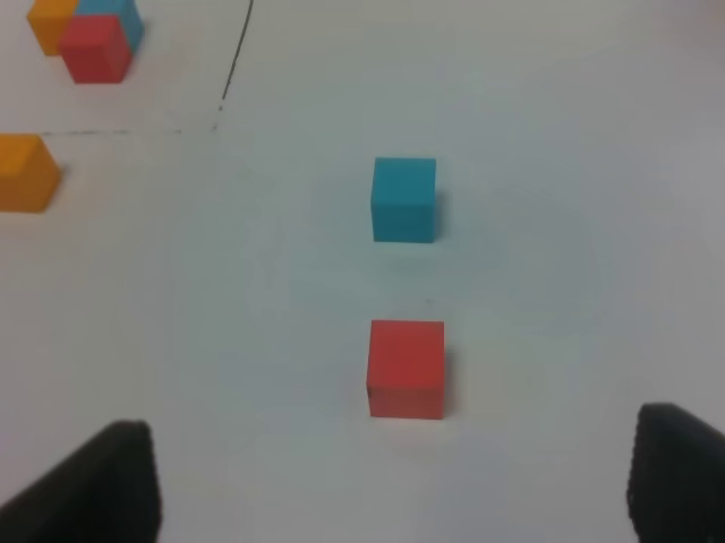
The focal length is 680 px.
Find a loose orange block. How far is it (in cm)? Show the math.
Position in the image: (23, 172)
Edges: (31, 134), (31, 212)
Apparent span = 212 - 134 = 78 px
Actual span ≈ 5.5 cm
Distance from the camera = focal length · actual span / apparent span = 680 · 5.5 / 78 = 47.9 cm
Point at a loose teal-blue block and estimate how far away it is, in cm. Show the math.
Position in the image: (404, 200)
Edges: (403, 158), (403, 242)
Apparent span = 242 - 158 = 84 px
Actual span ≈ 5.5 cm
Distance from the camera = focal length · actual span / apparent span = 680 · 5.5 / 84 = 44.5 cm
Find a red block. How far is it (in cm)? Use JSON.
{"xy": [407, 367], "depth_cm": 35.7}
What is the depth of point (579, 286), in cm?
42.9
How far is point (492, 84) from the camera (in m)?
0.560
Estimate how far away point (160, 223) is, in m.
0.480
